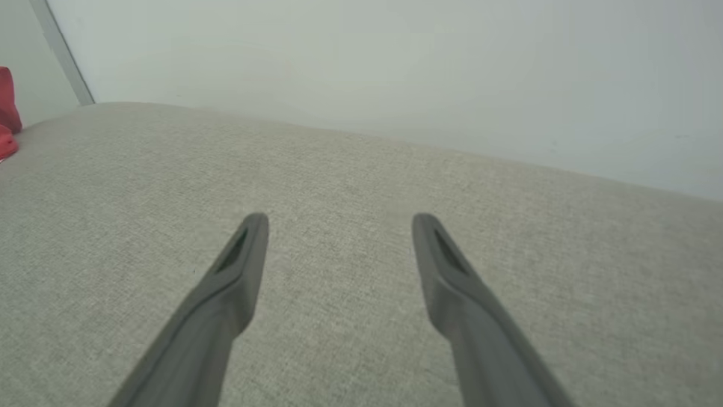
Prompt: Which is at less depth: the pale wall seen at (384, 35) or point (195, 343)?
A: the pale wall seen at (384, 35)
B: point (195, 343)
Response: B

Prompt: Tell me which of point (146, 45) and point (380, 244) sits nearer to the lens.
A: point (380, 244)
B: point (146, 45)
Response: A

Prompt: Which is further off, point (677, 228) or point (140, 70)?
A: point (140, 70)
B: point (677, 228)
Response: A

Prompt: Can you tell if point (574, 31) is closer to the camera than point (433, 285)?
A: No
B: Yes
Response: A

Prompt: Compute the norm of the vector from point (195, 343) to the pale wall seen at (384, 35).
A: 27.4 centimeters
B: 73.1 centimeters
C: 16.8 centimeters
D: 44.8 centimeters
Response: D

